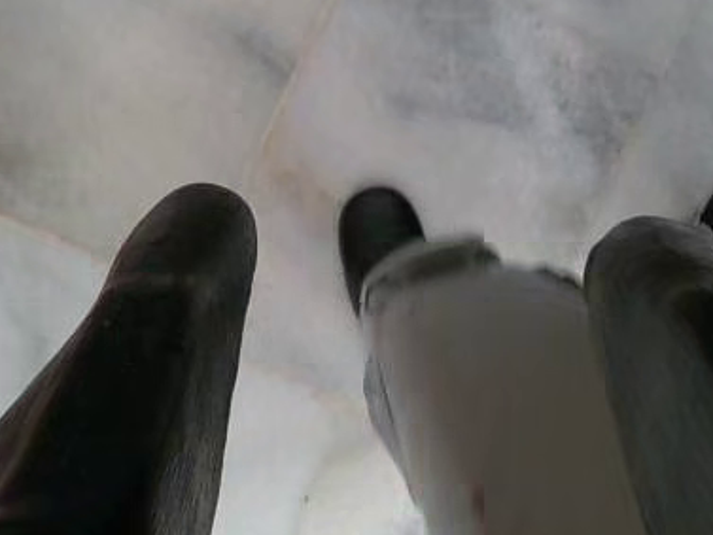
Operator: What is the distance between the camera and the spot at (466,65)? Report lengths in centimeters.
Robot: 60.0 centimeters.
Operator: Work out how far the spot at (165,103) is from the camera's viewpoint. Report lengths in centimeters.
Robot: 60.1 centimeters.
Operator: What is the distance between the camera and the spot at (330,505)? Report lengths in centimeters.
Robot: 64.9 centimeters.
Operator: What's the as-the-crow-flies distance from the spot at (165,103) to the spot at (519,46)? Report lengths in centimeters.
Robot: 28.4 centimeters.
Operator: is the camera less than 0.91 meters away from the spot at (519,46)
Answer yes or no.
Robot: Yes.
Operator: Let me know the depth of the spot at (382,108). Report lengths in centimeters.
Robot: 60.5 centimeters.
